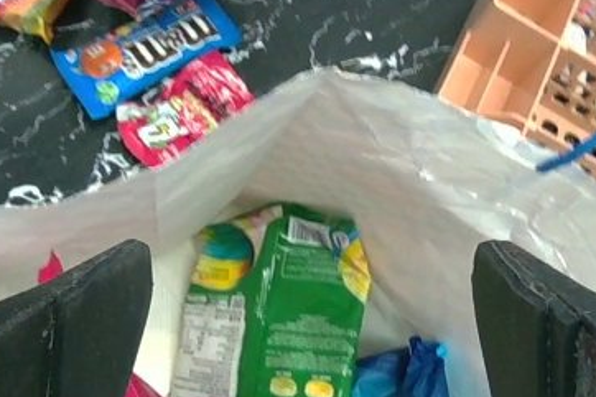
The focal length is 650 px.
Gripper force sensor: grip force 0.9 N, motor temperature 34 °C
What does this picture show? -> A gripper is positioned over an open white bag with packages inside, while candy packets and a peach-coloured organizer sit on a dark marbled surface.
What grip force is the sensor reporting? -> The grip force is 0.9 N.
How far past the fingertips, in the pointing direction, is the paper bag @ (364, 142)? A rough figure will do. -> 11 centimetres.
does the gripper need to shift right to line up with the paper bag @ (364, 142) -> Yep.
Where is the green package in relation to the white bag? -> inside the white bag
